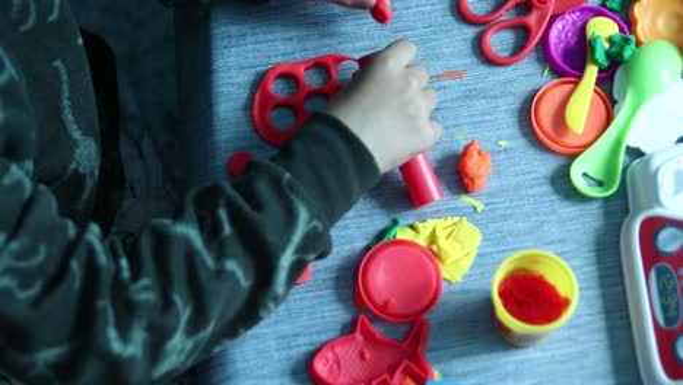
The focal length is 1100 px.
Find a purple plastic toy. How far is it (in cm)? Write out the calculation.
Pixel: (574, 41)
Opposite edges: (556, 72), (597, 8)
Size in pixels = √((597 − 556)² + (72 − 8)²) = 76 px
Actual size ≈ 5.7 cm
Distance from the camera = focal length × actual size / size in pixels = 1100 × 5.7 / 76 = 82.5 cm
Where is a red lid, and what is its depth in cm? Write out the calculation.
Pixel: (399, 280)
Opposite edges: (356, 290), (440, 271)
Size in pixels = √((440 − 356)² + (290 − 271)²) = 86 px
Actual size ≈ 5.9 cm
Distance from the camera = focal length × actual size / size in pixels = 1100 × 5.9 / 86 = 75.5 cm
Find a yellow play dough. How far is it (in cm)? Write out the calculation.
Pixel: (447, 242)
Opposite edges: (404, 226), (473, 257)
Size in pixels = √((473 − 404)² + (257 − 226)²) = 76 px
Actual size ≈ 5.2 cm
Distance from the camera = focal length × actual size / size in pixels = 1100 × 5.2 / 76 = 75.3 cm
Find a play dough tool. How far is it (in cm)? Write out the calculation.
Pixel: (588, 76)
Opposite edges: (572, 130), (604, 18)
Size in pixels = √((604 − 572)² + (130 − 18)²) = 116 px
Actual size ≈ 8.5 cm
Distance from the camera = focal length × actual size / size in pixels = 1100 × 8.5 / 116 = 80.6 cm
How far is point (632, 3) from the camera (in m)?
0.83
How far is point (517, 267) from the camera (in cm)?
73.5
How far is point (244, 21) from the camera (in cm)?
83.8
